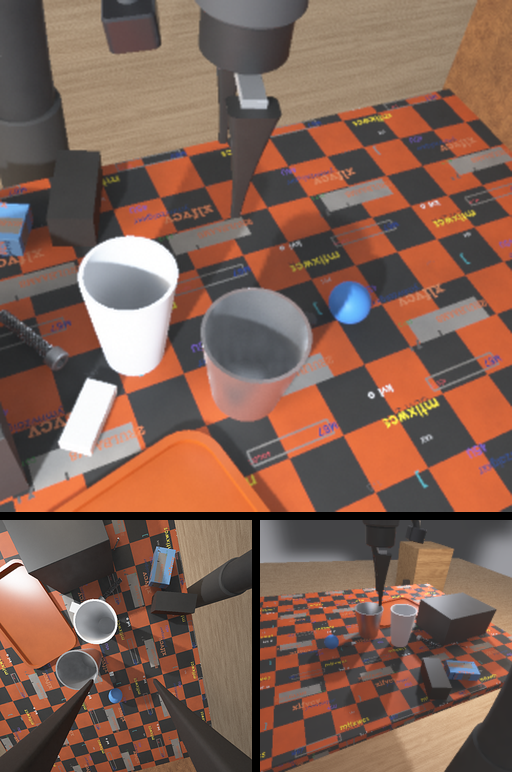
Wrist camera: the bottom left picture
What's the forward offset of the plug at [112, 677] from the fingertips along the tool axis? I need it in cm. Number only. 15.3
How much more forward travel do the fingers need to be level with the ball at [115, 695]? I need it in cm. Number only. 12.6
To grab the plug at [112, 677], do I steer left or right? left
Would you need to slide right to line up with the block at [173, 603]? yes
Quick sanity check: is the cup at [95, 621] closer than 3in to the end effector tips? no
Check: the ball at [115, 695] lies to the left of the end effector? yes
